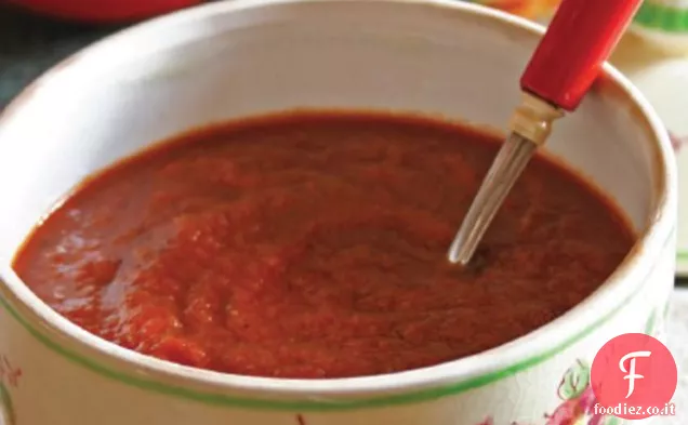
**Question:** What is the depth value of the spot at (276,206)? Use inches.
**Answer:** approximately 14.2 inches

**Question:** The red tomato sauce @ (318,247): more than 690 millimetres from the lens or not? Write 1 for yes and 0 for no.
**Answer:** 0

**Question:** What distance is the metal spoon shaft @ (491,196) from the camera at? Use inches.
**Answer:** approximately 13.5 inches

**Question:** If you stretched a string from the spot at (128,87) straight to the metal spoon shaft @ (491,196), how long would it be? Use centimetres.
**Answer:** approximately 8.9 centimetres

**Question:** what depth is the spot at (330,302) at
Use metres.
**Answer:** approximately 0.320 metres

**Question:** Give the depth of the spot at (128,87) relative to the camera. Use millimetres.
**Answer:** approximately 377 millimetres

